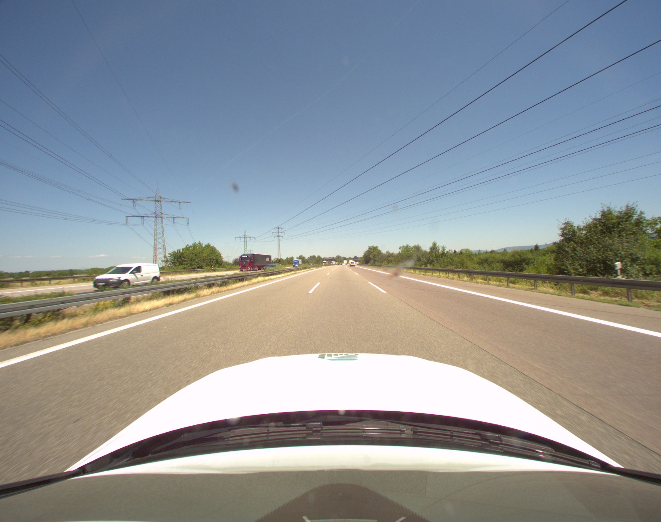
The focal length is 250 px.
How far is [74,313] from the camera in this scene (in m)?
7.11

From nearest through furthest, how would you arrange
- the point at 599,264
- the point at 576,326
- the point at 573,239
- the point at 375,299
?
the point at 576,326
the point at 375,299
the point at 599,264
the point at 573,239

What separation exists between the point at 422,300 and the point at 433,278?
12.8 meters

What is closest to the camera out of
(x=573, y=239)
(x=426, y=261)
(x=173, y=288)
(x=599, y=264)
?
(x=173, y=288)

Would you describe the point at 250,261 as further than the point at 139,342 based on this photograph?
Yes

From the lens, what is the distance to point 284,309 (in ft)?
26.7

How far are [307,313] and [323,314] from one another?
504mm

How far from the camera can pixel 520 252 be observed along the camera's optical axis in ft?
64.7

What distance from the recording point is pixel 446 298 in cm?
977

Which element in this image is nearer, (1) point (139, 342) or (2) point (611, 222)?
(1) point (139, 342)

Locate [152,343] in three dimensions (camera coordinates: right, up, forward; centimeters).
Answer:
(-359, -164, 486)

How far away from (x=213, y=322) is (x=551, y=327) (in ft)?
26.4

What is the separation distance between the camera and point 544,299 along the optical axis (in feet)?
29.6

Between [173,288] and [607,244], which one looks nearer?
[173,288]

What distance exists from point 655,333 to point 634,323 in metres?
0.60

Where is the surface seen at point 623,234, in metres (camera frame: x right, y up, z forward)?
(14.60, 1.25, 12.51)

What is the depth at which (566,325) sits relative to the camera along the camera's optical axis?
5.56 metres

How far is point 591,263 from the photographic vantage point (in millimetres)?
12706

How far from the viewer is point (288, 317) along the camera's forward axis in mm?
6858

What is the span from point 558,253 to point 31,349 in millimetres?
22127

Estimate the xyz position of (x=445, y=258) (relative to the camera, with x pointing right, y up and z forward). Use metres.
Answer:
(15.32, 0.09, 34.32)

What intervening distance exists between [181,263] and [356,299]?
4870 centimetres

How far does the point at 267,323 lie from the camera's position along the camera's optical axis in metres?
6.22
